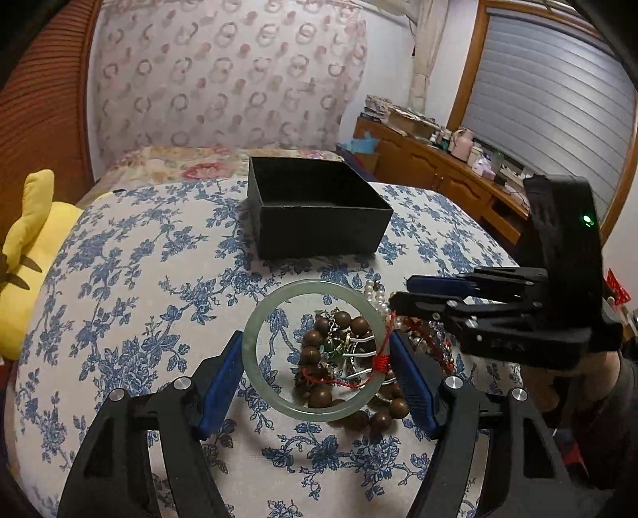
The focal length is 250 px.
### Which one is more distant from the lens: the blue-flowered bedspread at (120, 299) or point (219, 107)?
point (219, 107)

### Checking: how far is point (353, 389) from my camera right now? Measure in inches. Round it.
roughly 6 in

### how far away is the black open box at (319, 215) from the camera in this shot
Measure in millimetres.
roughly 206 mm

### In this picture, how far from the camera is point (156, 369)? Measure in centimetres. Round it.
roughly 13 cm

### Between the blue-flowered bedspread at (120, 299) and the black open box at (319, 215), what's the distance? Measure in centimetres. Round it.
roughly 19 cm

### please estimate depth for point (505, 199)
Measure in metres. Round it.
roughly 1.01 m

